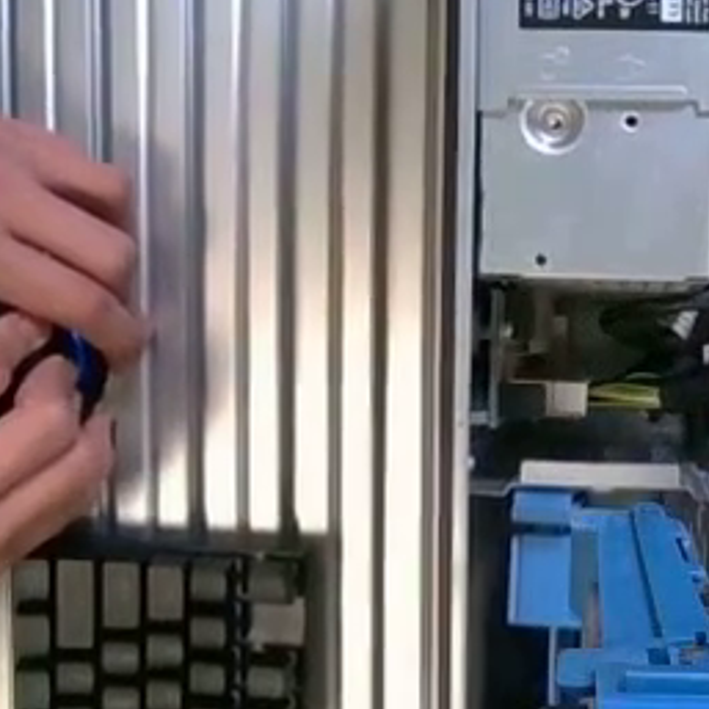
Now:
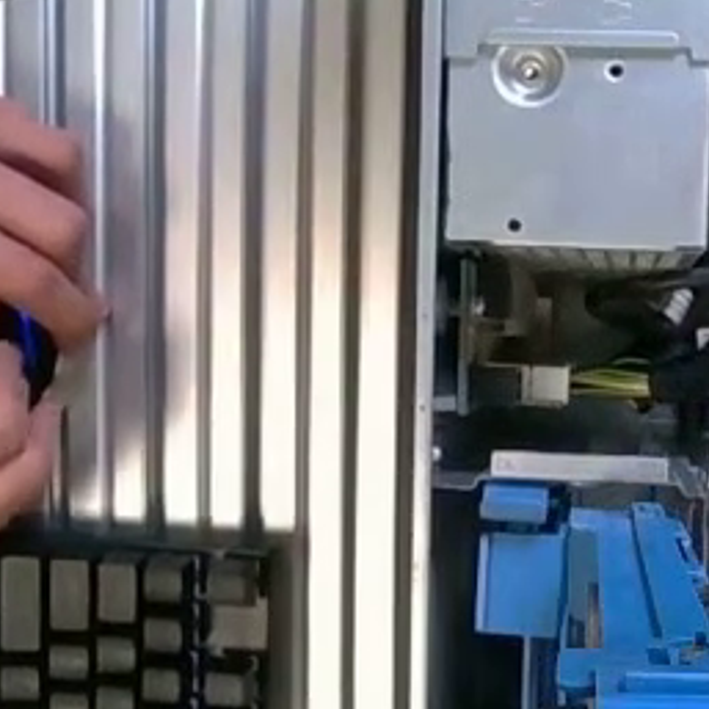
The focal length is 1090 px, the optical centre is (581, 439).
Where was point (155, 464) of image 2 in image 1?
[197, 473]
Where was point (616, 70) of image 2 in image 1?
[631, 120]
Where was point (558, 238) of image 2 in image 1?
[580, 271]
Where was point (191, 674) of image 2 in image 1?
[234, 668]
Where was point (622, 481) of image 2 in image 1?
[636, 487]
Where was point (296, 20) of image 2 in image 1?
[327, 58]
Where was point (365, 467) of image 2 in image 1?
[394, 474]
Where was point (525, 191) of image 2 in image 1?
[550, 229]
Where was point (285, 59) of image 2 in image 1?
[316, 94]
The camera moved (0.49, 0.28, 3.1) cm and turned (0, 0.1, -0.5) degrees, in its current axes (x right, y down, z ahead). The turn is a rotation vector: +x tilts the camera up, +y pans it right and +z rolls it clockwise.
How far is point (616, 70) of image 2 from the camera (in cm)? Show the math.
Same point in image 1: (631, 120)
Lens distortion: small
With the camera's turn undone = (631, 120) rotated by (0, -0.1, 0.5) degrees = (632, 120)
Parallax in y = 120 - 70 = 50 px
Pixels from centre = 120 - 439 = -319 px
Depth = (focal length · move down - pixels from centre · move ahead) / parallax = (1090 · 0.28 - (-319) · 3.1) / 50 = (305.2 - (-988.9)) / 50 = 1294.1 / 50 = 25.9 cm
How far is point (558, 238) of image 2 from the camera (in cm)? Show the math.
Same point in image 1: (580, 271)
Lens distortion: small
With the camera's turn undone = (580, 271) rotated by (0, -0.1, 0.5) degrees = (580, 271)
Parallax in y = 271 - 238 = 33 px
Pixels from centre = 271 - 439 = -168 px
Depth = (focal length · move down - pixels from centre · move ahead) / parallax = (1090 · 0.28 - (-168) · 3.1) / 33 = (305.2 - (-520.8)) / 33 = 826 / 33 = 25.0 cm
